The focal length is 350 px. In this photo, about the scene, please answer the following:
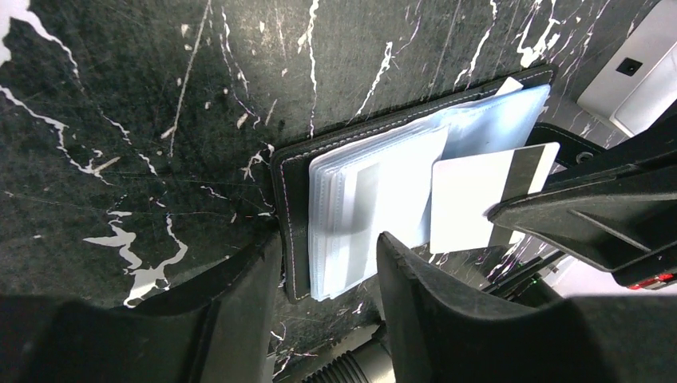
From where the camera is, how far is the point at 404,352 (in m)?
0.096

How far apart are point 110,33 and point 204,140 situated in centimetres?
3.6

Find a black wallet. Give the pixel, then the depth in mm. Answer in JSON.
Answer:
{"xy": [291, 207], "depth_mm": 135}

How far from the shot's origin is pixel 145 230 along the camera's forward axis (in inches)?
4.46

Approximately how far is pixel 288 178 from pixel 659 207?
182 mm

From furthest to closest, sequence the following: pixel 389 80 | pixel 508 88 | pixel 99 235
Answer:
pixel 508 88
pixel 389 80
pixel 99 235

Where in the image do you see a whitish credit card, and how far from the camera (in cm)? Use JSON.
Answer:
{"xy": [472, 203], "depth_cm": 17.7}

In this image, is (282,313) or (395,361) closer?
(395,361)

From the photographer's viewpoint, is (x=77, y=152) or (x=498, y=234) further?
(x=498, y=234)

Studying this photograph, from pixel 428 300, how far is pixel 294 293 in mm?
113

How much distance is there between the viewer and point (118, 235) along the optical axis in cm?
10.9

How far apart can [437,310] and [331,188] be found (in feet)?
0.231

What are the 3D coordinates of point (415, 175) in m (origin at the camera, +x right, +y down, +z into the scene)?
(0.037, -0.008, 0.155)

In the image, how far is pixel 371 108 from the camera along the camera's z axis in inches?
5.17

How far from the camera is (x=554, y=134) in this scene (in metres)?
0.200

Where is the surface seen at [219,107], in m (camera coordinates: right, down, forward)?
(-0.033, -0.025, 0.099)

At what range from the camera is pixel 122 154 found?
0.093 meters

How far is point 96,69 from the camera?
3.06 inches

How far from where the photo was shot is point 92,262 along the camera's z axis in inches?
4.34
